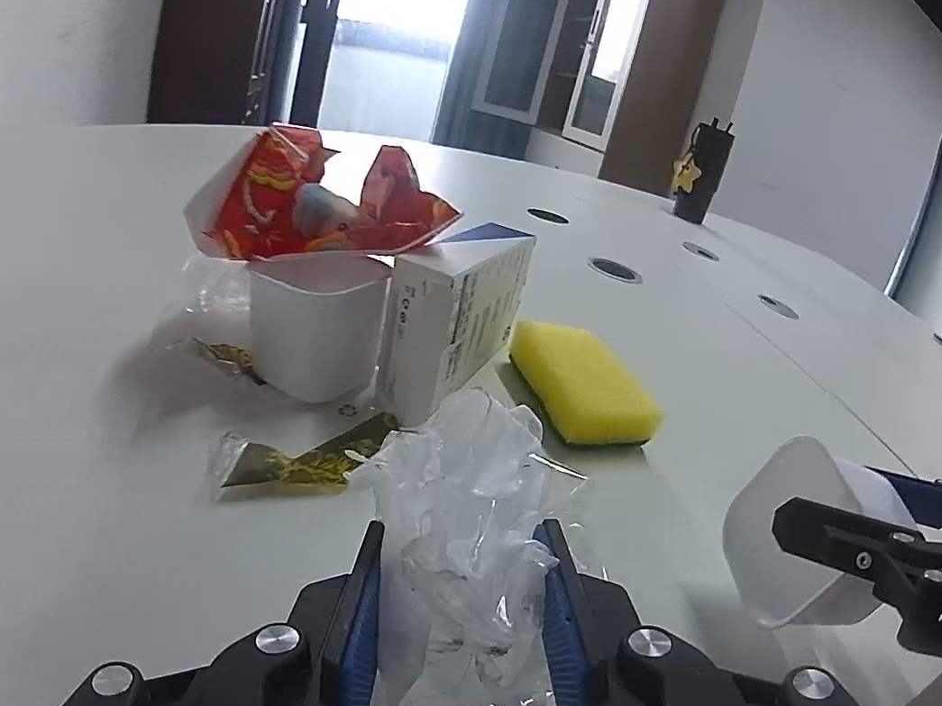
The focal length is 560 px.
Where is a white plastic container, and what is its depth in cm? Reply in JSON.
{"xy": [316, 307], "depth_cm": 23.9}
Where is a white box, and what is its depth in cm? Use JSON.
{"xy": [456, 287], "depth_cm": 24.5}
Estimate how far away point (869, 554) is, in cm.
12.6
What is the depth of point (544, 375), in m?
0.302
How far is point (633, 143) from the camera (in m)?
2.228
